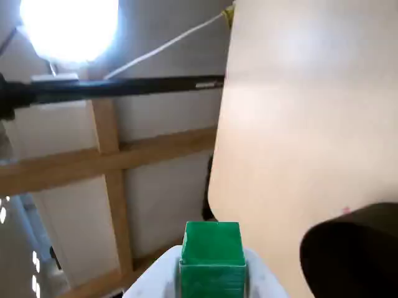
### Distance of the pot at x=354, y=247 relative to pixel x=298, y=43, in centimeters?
25.0 centimeters.

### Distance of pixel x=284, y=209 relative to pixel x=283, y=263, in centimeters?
10.2 centimeters.

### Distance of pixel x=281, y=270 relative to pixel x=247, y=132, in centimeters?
23.9 centimeters.

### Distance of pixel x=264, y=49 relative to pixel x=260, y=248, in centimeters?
33.1 centimeters.

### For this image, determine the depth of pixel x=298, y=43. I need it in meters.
0.259 meters.

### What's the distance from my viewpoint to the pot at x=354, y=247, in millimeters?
251 millimeters.

